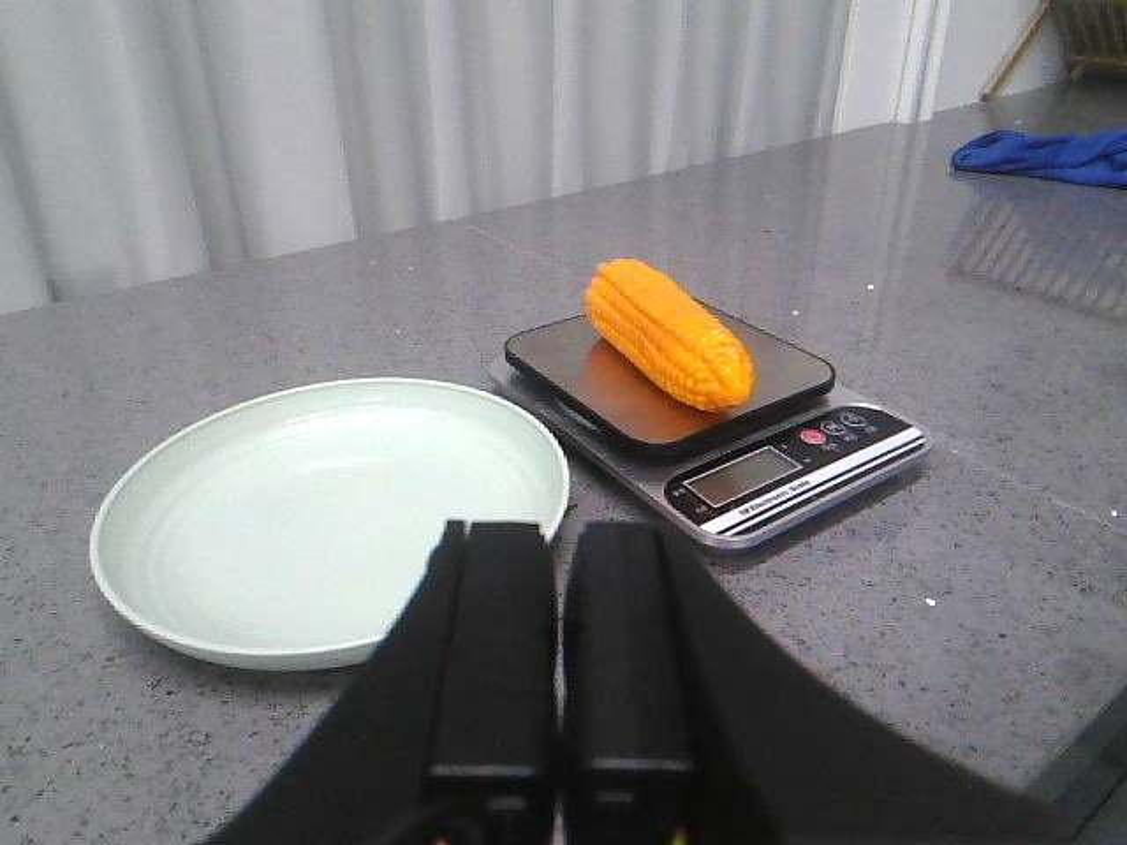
<question>what depth is the blue cloth at
Give it in centimeters. No need to be exact. Number only.</question>
<answer>93</answer>
<question>Please report the distance between the lens and the pale green plate. Give it in centimeters. No need to be exact. Number only.</question>
<answer>40</answer>
<question>check: width of the orange-yellow corn < 3 centimetres?</question>
<answer>no</answer>
<question>What's the 3D distance the blue cloth at (1050, 155) to the orange-yellow corn at (666, 331) in centimeters? No need to be exact. Number only.</question>
<answer>72</answer>
<question>Could you estimate how far the silver kitchen scale is from the camera in centimeters? No need to be exact. Number only.</question>
<answer>40</answer>
<question>Depth estimate for the orange-yellow corn, please. Give it in centimeters. No need to be exact. Number only.</question>
<answer>43</answer>
